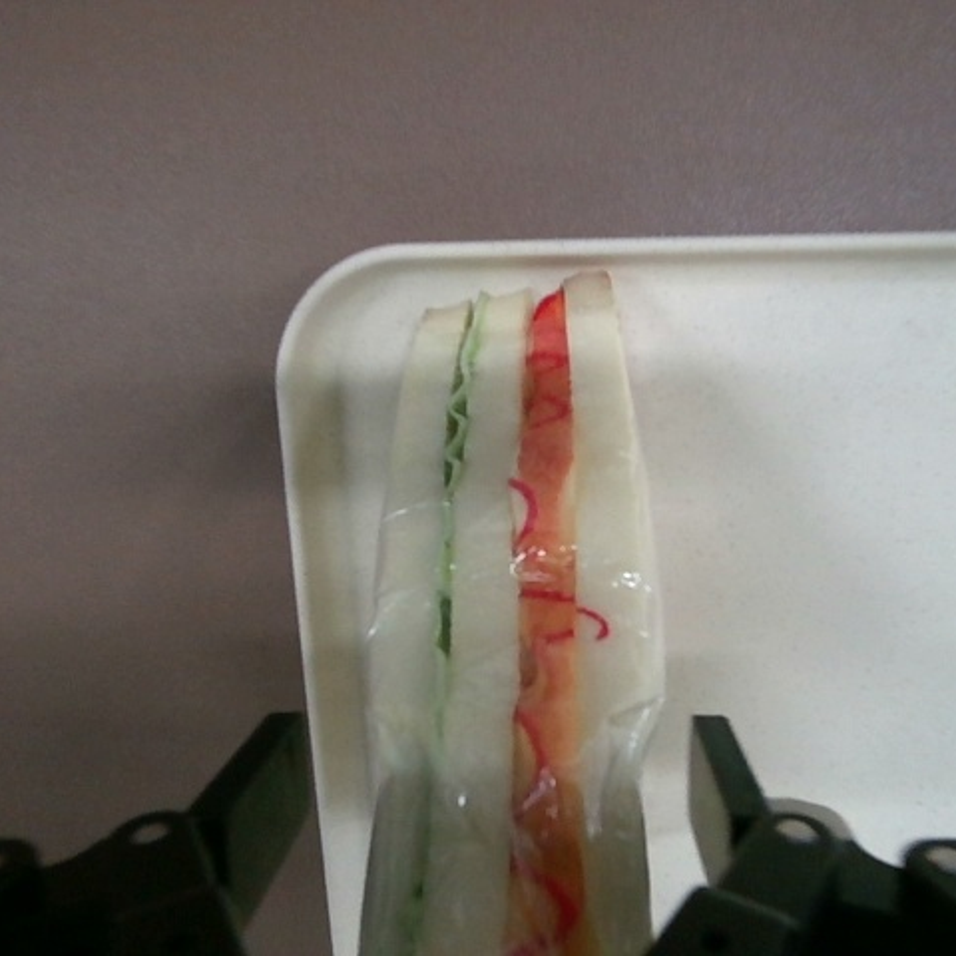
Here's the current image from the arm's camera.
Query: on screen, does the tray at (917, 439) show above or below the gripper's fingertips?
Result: above
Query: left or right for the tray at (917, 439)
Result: right
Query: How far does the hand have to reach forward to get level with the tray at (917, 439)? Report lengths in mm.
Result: around 31 millimetres
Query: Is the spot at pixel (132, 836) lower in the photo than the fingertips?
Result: yes
